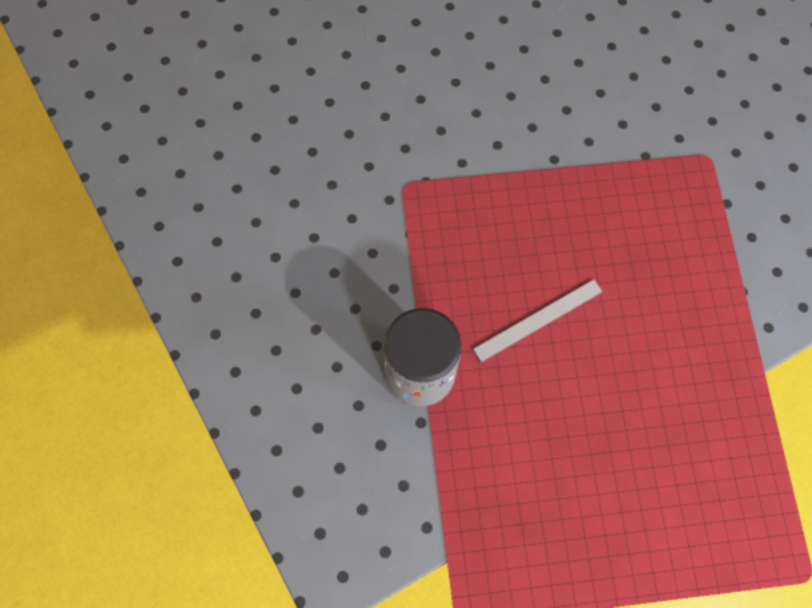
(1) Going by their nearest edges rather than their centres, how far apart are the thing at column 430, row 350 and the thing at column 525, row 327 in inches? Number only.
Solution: 1.0
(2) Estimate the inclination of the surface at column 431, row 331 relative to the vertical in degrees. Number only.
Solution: 90
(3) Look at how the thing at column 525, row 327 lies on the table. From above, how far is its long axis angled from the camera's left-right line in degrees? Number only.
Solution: 31
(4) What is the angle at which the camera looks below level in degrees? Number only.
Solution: 71
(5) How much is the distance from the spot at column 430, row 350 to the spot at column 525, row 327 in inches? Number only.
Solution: 6.3
